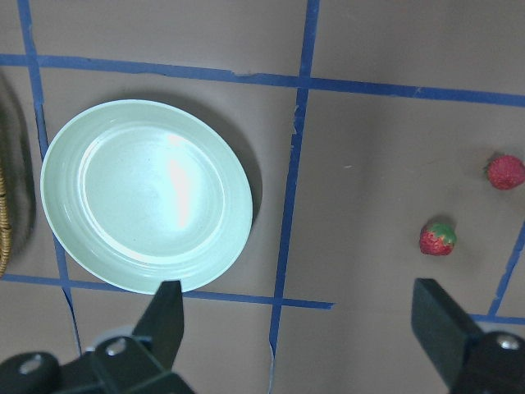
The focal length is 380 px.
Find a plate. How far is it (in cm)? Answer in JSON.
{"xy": [146, 196], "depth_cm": 37.3}
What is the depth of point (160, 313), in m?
0.117
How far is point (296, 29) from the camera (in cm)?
31.6
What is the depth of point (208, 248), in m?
0.388
